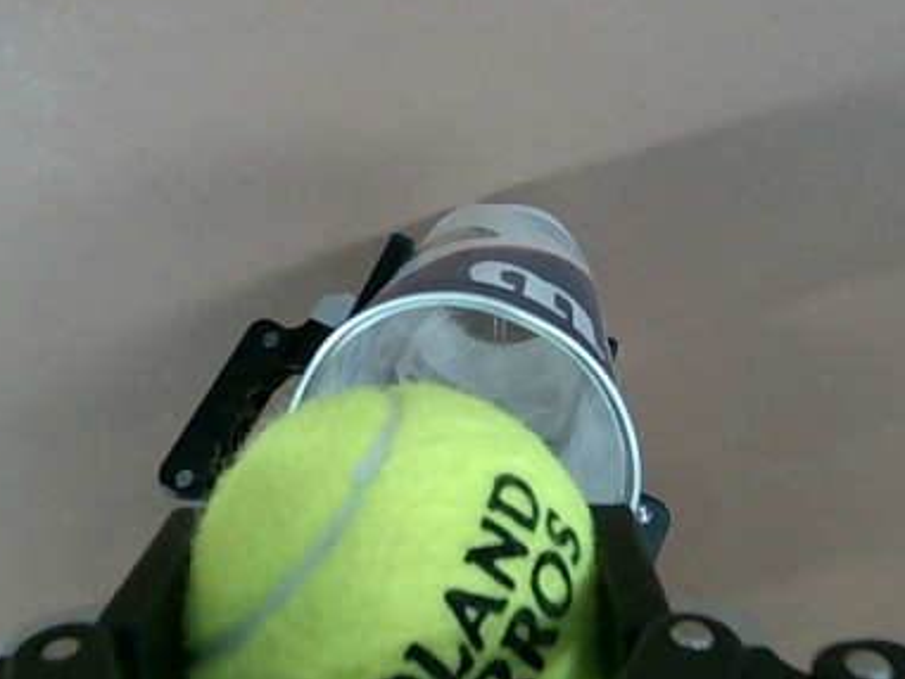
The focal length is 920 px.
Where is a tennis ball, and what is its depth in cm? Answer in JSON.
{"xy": [395, 582], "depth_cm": 11.6}
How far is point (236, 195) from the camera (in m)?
0.396
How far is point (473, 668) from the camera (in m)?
0.114
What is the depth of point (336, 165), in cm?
39.0
